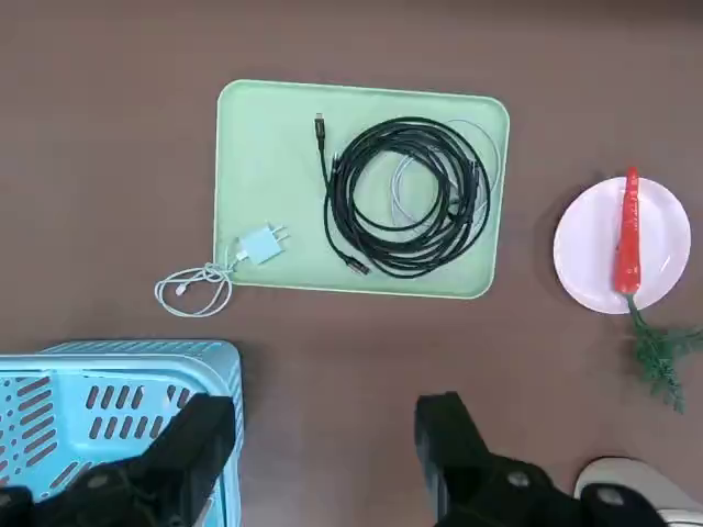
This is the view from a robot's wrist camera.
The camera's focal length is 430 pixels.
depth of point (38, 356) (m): 0.418
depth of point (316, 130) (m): 0.517
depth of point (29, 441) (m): 0.542
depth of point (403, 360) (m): 0.595
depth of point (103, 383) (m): 0.597
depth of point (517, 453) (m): 0.617
